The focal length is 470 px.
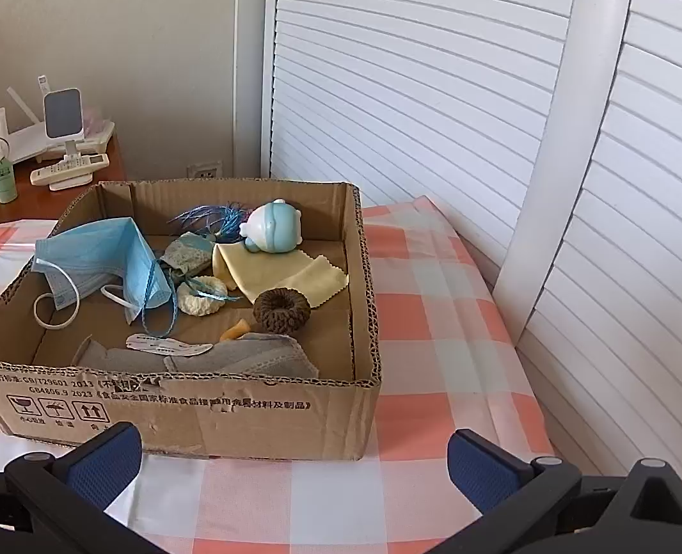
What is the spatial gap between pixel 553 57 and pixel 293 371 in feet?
1.153

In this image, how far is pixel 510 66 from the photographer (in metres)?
0.418

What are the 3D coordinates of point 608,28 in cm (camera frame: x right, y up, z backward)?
(19.9, 18.5, -27.6)

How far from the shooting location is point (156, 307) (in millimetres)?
354

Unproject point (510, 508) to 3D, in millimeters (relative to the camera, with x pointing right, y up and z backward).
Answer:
(29, -38, -70)

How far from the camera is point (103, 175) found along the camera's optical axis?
2.310 feet

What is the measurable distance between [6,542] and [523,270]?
1.415 ft

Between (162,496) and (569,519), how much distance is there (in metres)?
0.248

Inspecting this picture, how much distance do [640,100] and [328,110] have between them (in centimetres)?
57.3

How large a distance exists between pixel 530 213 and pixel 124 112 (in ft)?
2.811

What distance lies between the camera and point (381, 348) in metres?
0.370

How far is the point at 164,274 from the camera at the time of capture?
35.4cm

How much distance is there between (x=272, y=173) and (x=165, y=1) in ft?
1.510

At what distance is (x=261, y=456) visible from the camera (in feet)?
0.892

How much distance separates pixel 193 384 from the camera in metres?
0.230

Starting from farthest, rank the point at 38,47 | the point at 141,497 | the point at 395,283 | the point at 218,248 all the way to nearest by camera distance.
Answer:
the point at 38,47
the point at 395,283
the point at 218,248
the point at 141,497

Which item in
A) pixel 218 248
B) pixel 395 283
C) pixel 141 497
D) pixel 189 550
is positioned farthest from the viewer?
pixel 395 283

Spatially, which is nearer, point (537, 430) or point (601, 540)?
point (601, 540)

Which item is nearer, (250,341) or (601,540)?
(601,540)

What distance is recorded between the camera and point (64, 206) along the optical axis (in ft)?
2.049

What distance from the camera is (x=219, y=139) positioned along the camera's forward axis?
1051mm

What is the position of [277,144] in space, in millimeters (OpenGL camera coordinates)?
(-132, 289, -1003)
